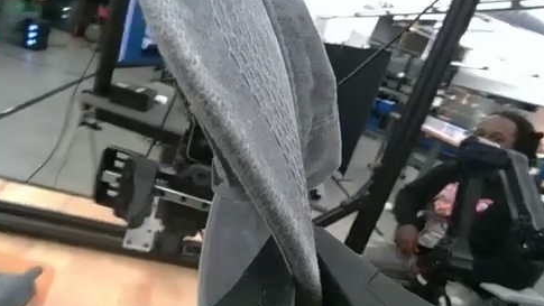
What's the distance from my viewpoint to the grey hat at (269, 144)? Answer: I'd estimate 3.2 inches.
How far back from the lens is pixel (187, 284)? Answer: Maybe 25.2 inches.
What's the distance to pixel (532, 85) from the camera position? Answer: It's 185.4 inches away.
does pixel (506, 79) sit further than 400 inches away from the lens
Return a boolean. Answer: False
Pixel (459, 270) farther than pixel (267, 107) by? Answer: The gap is 28.6 inches.
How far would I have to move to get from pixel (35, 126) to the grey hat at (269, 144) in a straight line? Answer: Just about 152.8 inches.
